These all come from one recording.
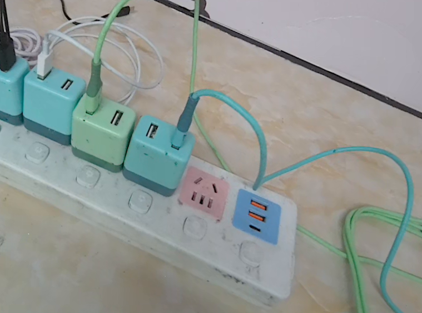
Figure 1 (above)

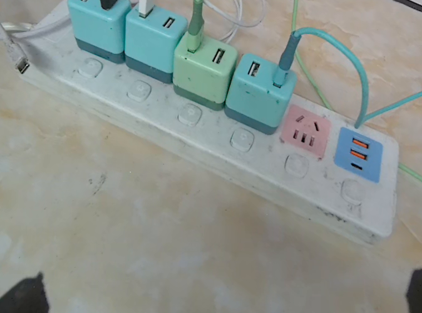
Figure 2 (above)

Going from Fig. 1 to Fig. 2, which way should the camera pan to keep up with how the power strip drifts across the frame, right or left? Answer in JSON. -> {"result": "right"}
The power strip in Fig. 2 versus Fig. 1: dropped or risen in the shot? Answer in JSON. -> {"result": "risen"}
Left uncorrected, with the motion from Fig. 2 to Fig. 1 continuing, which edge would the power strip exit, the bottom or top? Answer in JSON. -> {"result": "bottom"}
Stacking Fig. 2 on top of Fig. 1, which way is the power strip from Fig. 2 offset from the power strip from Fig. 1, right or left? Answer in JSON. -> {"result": "right"}
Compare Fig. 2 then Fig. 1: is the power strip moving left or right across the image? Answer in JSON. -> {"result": "left"}
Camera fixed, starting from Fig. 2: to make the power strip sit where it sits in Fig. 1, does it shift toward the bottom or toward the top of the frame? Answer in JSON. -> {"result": "toward the bottom"}
